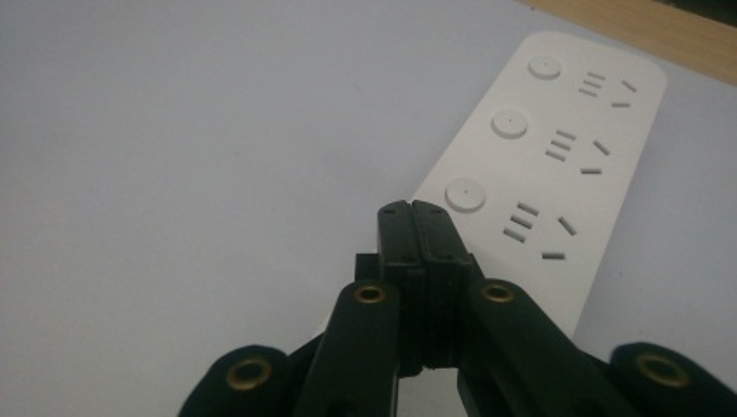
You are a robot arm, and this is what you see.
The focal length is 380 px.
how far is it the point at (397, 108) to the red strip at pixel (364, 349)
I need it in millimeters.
I can't answer that: there isn't a red strip in the photo.
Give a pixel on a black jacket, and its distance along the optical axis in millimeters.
I don't see the black jacket anywhere in the frame.
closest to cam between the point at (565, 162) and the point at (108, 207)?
The point at (565, 162) is in front.
